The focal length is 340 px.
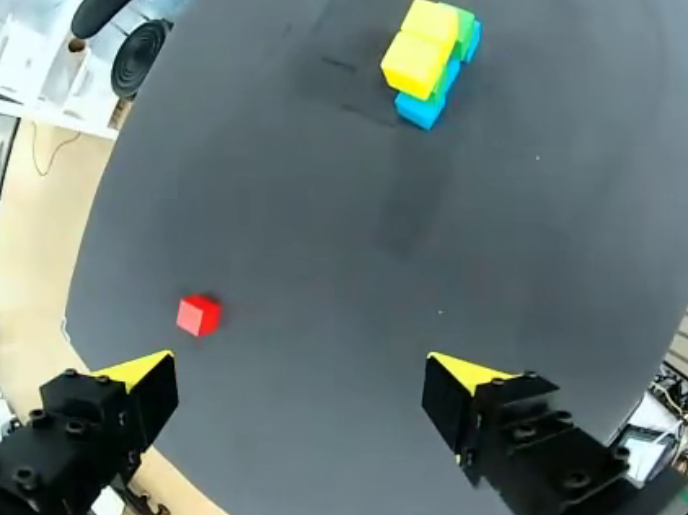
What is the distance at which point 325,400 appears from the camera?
0.30 m

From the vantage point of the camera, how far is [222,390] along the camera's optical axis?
33.5 cm

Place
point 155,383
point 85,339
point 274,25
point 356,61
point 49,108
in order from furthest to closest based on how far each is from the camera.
point 49,108 > point 85,339 > point 274,25 > point 356,61 > point 155,383

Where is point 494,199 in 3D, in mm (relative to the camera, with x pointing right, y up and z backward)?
(123, 44, -256)

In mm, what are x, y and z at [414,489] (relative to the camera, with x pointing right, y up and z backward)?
(78, -231, -281)

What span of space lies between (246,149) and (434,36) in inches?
8.25

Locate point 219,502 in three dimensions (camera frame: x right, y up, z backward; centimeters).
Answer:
(-14.9, -33.0, -34.7)

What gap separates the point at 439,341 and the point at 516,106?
0.679 feet

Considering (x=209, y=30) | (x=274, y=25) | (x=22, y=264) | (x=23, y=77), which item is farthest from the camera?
(x=22, y=264)

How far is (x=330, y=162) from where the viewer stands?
293mm

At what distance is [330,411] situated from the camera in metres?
0.30

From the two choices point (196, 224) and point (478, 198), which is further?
point (196, 224)

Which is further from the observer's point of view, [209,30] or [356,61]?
[209,30]

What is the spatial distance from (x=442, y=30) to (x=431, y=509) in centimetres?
41.3

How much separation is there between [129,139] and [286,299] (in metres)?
0.30

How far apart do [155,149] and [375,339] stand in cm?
32.5

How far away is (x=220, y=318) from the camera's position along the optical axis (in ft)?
1.09

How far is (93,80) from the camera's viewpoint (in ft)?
3.34

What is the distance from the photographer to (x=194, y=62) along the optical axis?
1.086 ft

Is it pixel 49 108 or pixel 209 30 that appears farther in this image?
pixel 49 108

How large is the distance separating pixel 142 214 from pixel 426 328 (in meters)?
0.34

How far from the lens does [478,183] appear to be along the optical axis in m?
0.26

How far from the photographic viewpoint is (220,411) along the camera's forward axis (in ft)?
1.10
